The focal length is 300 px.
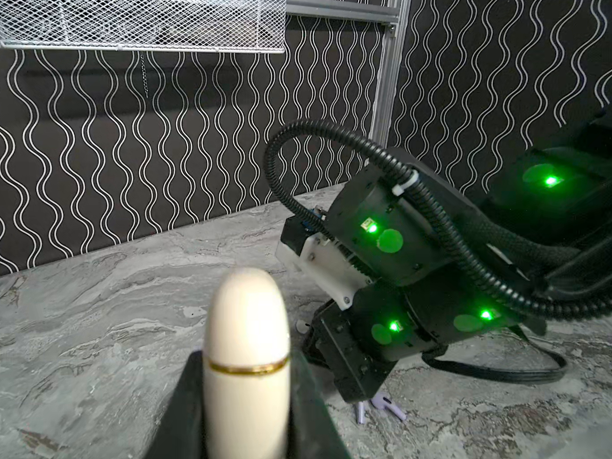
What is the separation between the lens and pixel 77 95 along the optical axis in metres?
0.412

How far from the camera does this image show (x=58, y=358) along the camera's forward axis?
30.9 centimetres

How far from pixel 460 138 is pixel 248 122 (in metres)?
0.510

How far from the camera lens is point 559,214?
0.616 ft

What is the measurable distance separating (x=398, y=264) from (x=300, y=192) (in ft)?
2.099

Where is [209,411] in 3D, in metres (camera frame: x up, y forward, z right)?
(-0.037, 0.068, -0.022)

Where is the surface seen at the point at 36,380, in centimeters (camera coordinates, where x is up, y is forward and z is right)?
(-15.0, 28.6, -28.5)

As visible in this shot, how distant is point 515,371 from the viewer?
15.37 inches

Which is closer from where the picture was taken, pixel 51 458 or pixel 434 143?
pixel 51 458

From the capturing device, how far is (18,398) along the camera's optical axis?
0.879ft

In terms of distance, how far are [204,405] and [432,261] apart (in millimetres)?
160

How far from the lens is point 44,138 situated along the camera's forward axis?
1.317ft

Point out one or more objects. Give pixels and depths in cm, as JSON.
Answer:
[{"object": "cream case", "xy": [245, 310], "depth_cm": 7.1}]

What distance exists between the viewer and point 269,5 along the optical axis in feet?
1.441

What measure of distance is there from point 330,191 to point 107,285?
554 millimetres

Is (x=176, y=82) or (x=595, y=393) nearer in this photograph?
(x=595, y=393)

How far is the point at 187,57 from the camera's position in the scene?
50.7 cm

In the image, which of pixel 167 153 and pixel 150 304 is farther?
pixel 167 153
